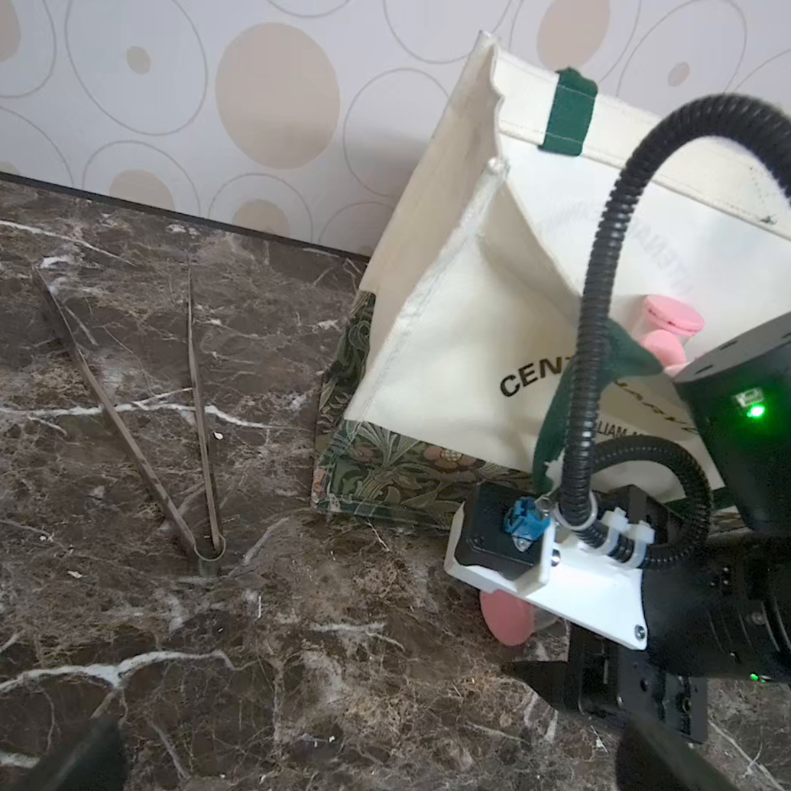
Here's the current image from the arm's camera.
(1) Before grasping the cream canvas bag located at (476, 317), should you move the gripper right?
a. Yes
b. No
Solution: a. Yes
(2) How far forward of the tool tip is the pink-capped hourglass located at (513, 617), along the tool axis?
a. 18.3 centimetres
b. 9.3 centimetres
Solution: a. 18.3 centimetres
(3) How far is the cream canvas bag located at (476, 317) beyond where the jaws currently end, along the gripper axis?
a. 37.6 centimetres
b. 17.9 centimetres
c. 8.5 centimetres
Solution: b. 17.9 centimetres
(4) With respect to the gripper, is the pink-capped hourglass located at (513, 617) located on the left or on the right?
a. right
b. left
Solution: a. right
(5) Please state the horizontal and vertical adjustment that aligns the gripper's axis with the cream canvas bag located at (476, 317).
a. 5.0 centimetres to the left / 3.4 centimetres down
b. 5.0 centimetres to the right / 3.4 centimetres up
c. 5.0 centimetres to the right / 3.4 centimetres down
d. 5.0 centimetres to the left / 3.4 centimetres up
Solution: b. 5.0 centimetres to the right / 3.4 centimetres up
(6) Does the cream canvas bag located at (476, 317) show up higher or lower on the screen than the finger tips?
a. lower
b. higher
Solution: b. higher
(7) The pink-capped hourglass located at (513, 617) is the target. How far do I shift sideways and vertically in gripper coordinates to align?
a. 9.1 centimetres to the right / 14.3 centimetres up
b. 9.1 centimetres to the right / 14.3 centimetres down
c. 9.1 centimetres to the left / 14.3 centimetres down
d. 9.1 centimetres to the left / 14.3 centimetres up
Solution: b. 9.1 centimetres to the right / 14.3 centimetres down
